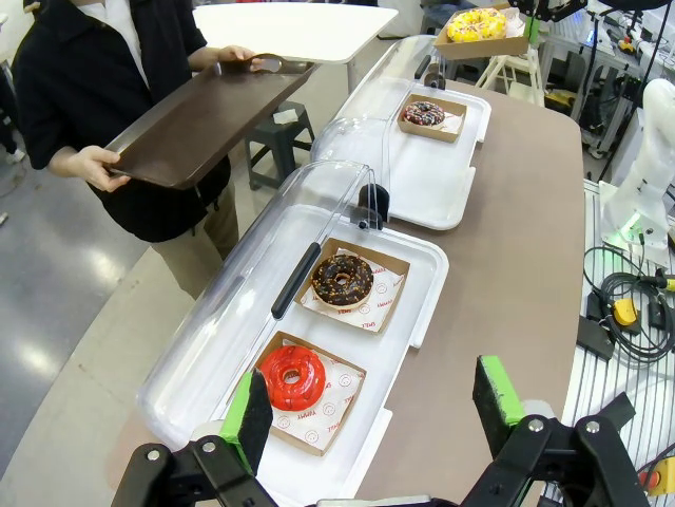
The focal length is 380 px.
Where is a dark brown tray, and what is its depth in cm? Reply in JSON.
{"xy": [158, 142], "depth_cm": 52.1}
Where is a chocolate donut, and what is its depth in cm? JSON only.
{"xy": [343, 279], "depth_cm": 60.3}
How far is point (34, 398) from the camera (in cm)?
133.6
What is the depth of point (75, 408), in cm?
133.6
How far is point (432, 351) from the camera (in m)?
0.555
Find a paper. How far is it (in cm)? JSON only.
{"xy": [369, 316], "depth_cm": 56.9}
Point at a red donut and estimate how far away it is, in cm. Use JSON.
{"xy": [291, 361], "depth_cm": 51.4}
